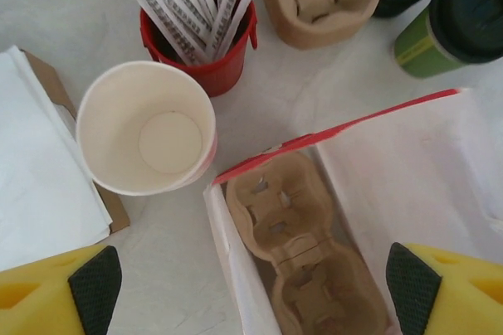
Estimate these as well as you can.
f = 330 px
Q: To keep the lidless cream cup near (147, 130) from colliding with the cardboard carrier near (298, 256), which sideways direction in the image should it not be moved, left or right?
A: right
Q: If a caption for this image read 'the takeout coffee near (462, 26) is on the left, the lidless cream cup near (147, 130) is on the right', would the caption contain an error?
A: yes
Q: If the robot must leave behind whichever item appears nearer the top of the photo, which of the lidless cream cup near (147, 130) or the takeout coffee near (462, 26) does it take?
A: the lidless cream cup
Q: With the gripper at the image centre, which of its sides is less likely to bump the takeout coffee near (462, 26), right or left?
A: left
